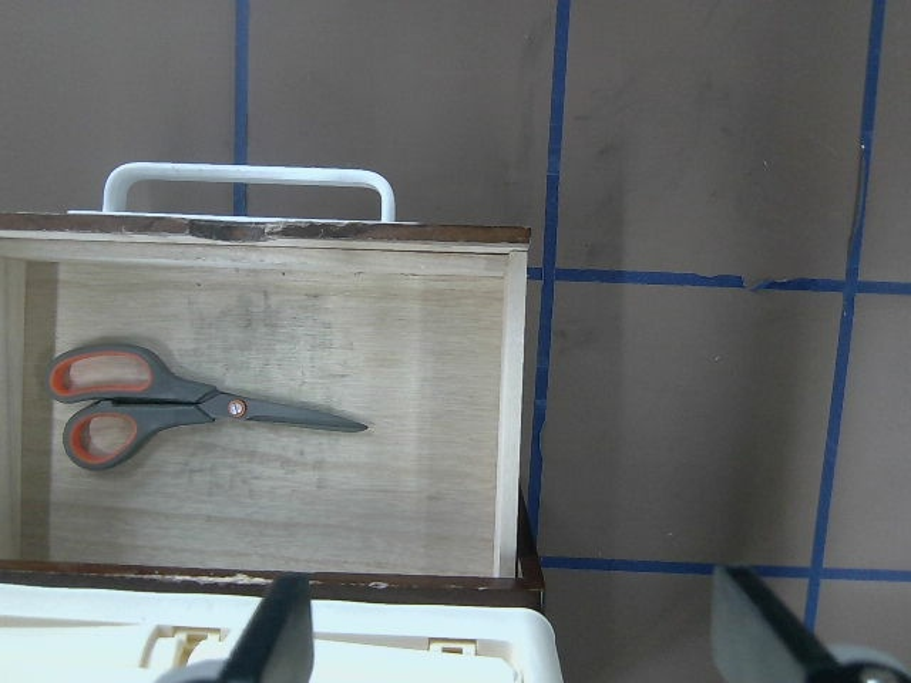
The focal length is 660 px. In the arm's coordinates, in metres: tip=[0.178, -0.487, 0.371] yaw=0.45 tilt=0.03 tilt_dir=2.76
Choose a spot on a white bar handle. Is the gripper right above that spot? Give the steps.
White bar handle: pixel (128, 174)
Going straight down, the gripper lands at: (488, 407)
Offset right in the image ≈ -0.204 m
Offset up in the image ≈ 0.143 m
Image right, in the arm's axes = (cos(yaw), sin(yaw)) = (cos(0.45), sin(0.45)) = (0.900, 0.435)
Image up, in the arm's axes = (-sin(yaw), cos(yaw)) = (-0.435, 0.900)
Move = offset right × image right + offset up × image up = -0.204 × (0.900, 0.435) + 0.143 × (-0.435, 0.900) = (-0.246, 0.040) m
New position = tip + move = (0.178, -0.487) + (-0.246, 0.040) = (-0.068, -0.447) m
Distance to move = √((-0.246)² + 0.040²) = 0.249 m
Lined up (within 0.02 m)? 0.249 ≥ 0.02, so no
